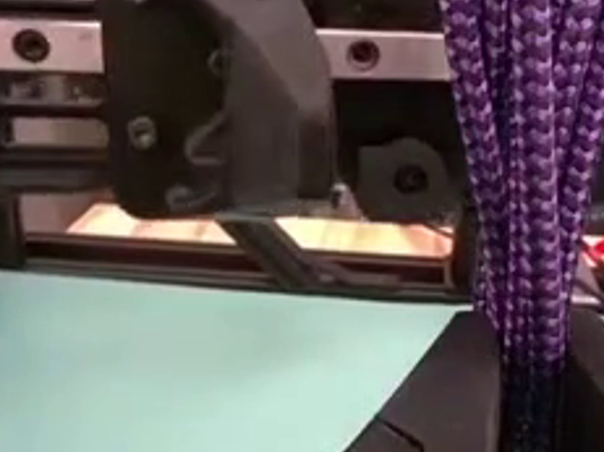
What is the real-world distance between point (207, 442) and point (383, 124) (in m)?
0.35

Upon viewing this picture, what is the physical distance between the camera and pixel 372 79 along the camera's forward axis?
0.521ft

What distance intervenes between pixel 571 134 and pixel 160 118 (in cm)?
8.8

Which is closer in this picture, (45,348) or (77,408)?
(77,408)

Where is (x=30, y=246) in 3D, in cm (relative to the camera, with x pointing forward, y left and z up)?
(68.1, 19.8, -1.5)

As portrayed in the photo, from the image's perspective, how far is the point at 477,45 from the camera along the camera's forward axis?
9.2cm

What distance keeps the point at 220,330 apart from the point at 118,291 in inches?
3.68

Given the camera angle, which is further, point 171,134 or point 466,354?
point 171,134

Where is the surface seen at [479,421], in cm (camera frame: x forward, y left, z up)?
(7.3, -1.6, -1.7)

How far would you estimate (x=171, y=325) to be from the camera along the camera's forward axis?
592 millimetres

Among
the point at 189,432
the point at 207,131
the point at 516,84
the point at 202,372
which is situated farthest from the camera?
the point at 202,372

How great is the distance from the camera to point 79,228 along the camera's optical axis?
727 millimetres

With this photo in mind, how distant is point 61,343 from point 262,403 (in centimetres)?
14.8

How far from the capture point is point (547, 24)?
0.284 feet

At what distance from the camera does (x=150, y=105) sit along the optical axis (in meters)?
0.16

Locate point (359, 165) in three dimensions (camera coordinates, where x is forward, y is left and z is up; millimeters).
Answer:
(160, -11, 11)

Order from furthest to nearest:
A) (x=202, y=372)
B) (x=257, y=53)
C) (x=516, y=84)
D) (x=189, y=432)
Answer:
(x=202, y=372)
(x=189, y=432)
(x=257, y=53)
(x=516, y=84)

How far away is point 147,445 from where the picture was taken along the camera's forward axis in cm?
47.5

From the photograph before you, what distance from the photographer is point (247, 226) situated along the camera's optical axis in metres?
0.61

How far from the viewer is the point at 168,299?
0.63 m

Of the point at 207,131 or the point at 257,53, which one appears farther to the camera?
the point at 207,131

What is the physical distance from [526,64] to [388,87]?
7.2 cm

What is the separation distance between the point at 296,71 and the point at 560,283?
0.186 feet
